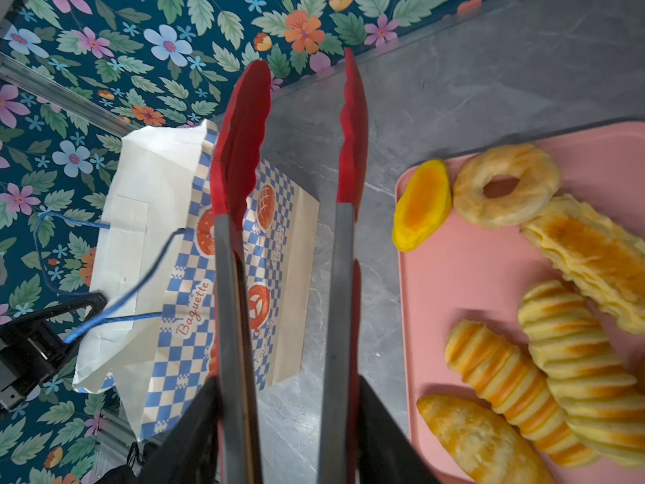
horizontal and vertical fingertip correction for the doughnut at x=523, y=162:
10.7 inches to the right, 0.7 inches up
the pink tray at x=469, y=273 forward offset from fingertips along the gripper's pointing direction:
8.9 inches
the yellow bread at x=506, y=380 left-right offset from the gripper axis:
9.2 inches to the right
TCP to the yellow bread at x=506, y=380 along tool axis:
4.9 inches
end effector to the doughnut at x=523, y=162 axial:
9.6 inches
the pink tray sideways correction:
9.5 inches to the right
